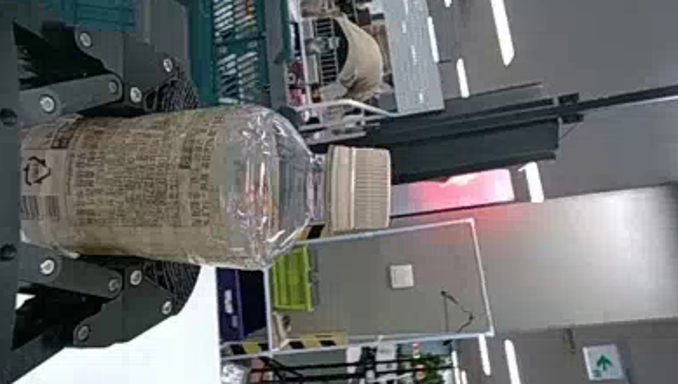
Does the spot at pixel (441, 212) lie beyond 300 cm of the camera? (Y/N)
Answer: N
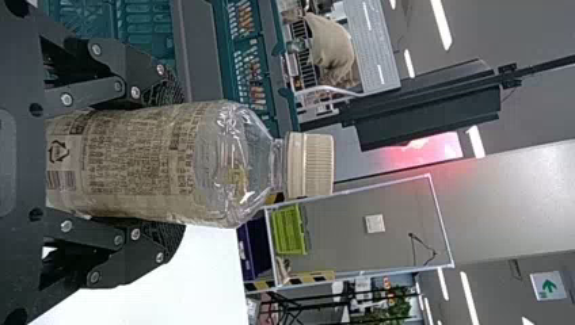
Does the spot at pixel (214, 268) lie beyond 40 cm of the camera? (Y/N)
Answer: Y
